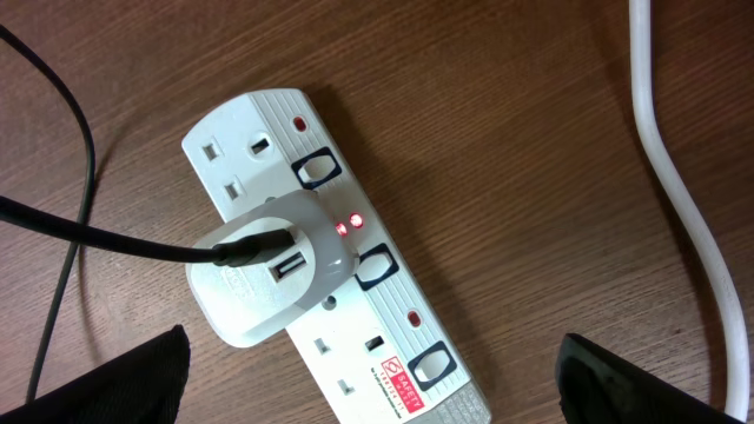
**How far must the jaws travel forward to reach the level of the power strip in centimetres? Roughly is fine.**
6 cm.

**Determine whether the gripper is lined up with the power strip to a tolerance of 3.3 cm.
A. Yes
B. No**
B.

